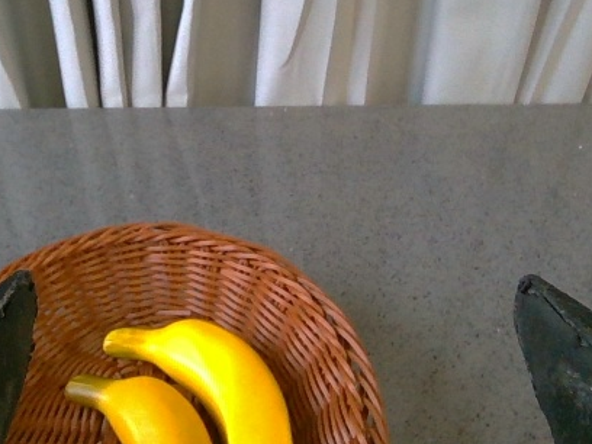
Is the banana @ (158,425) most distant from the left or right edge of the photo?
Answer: right
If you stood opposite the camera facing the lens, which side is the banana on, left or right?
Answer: right
